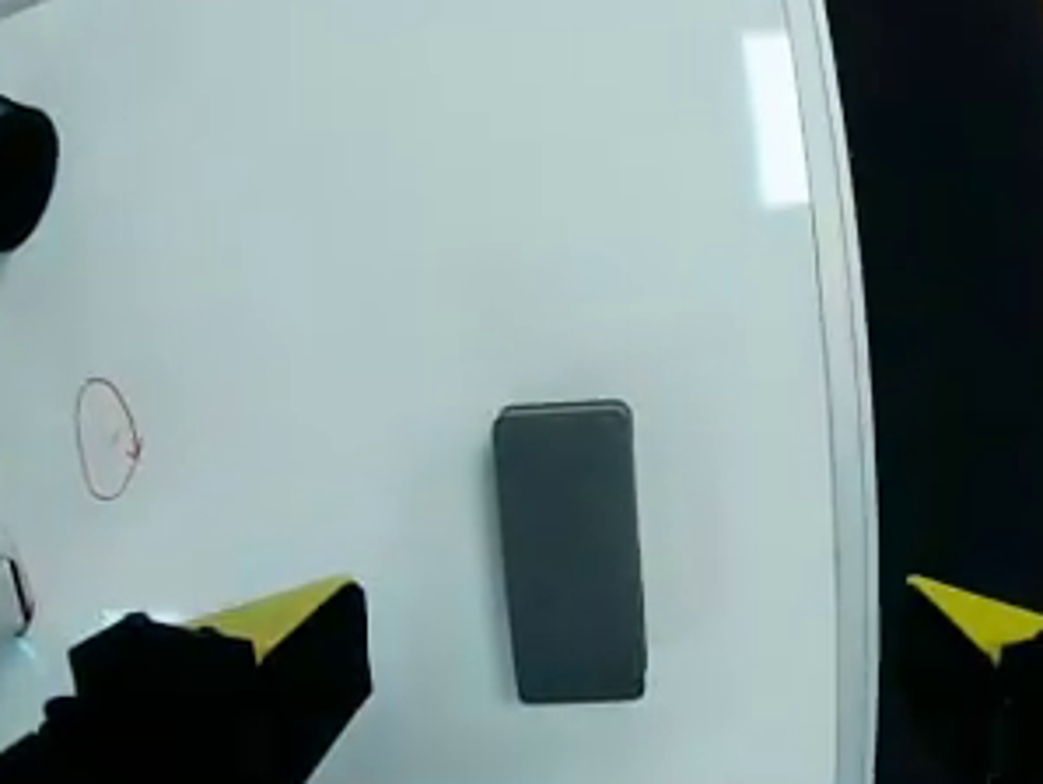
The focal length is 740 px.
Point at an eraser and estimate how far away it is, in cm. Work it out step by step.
Pixel: (572, 547)
Endpoints: (501, 557), (638, 548)
Span in pixels = sqrt((638 - 501)^2 + (557 - 548)^2) = 137 px
Real span: about 4.8 cm
Distance = focal length * real span / span in pixels = 740 * 4.8 / 137 = 25.9 cm
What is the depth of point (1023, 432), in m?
0.28
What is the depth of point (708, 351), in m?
0.29
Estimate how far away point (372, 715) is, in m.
0.28
